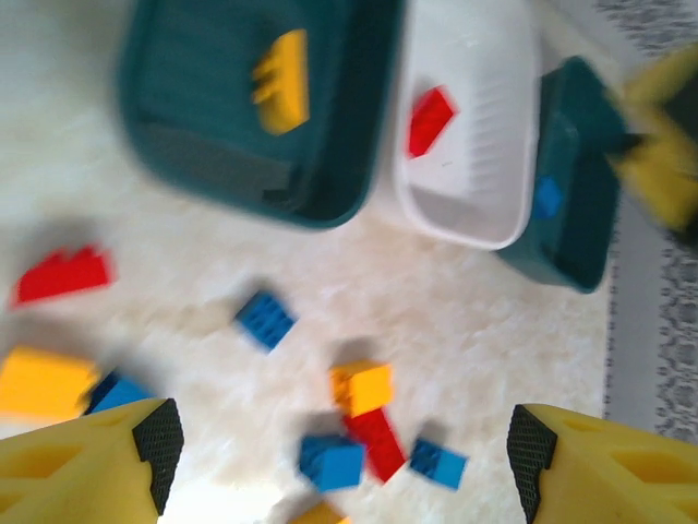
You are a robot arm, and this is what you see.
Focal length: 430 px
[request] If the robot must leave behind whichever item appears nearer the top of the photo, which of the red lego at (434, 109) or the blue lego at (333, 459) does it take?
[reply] the blue lego
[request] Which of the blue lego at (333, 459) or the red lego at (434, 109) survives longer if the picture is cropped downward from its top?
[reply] the blue lego
